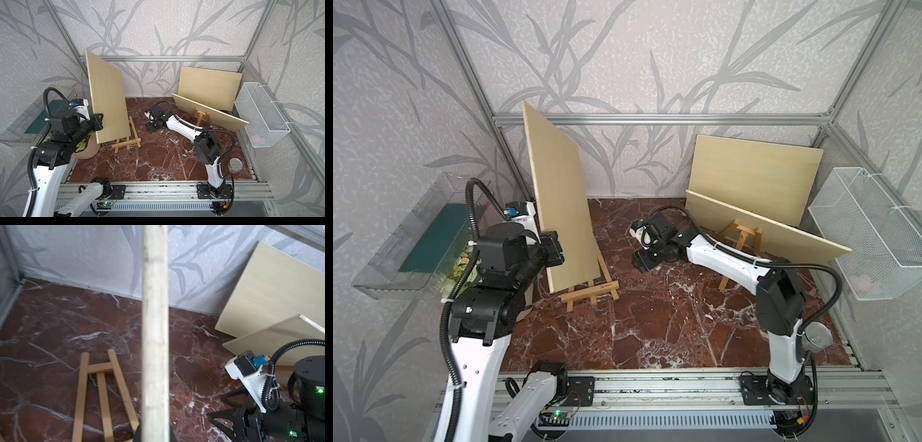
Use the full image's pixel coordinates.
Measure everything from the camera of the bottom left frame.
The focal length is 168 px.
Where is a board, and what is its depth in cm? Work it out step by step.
Position in the image: (155, 292)
Opposite edges: (141, 338), (169, 338)
Apparent size = 169 - 141 = 28 px
Real size ≈ 1.0 cm
Depth = focal length · real size / apparent size = 168 · 1.0 / 28 = 6.0 cm
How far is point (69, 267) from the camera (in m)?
0.578
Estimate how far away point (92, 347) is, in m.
0.499
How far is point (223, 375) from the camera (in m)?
0.605
